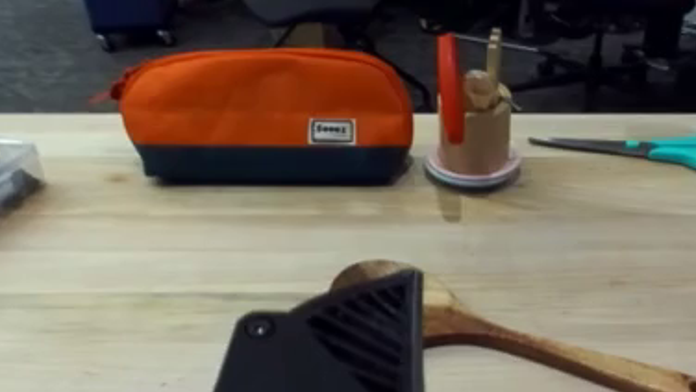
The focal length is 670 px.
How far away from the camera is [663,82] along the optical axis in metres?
2.84

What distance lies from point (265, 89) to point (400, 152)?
0.12m

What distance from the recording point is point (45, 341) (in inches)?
16.92

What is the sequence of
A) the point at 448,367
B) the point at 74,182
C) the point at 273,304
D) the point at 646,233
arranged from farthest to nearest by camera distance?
the point at 74,182, the point at 646,233, the point at 273,304, the point at 448,367

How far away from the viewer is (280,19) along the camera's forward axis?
2.38m

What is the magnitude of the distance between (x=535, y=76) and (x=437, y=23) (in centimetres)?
91.6

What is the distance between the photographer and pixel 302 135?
0.55 metres

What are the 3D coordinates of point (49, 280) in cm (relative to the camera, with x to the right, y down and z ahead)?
(-20.0, 5.8, 48.0)

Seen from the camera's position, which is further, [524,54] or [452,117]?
[524,54]

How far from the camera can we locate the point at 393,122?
54.8 centimetres

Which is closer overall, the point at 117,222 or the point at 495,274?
the point at 495,274

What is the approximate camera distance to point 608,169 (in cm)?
55.9

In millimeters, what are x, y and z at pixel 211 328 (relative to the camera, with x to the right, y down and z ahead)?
(-83, 83, 428)

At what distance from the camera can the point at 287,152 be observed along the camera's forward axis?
0.55m

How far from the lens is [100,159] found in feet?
2.05

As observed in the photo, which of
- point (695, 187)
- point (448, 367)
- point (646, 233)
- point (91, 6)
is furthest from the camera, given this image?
point (91, 6)

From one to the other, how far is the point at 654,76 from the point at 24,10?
339.2 centimetres

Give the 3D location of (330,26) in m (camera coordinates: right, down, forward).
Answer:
(-0.064, -0.684, 2.792)

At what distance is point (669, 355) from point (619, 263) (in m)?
0.09

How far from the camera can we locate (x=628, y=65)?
2.86m

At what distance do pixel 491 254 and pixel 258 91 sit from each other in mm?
222

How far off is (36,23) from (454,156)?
3.85m

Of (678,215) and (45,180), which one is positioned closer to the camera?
(678,215)
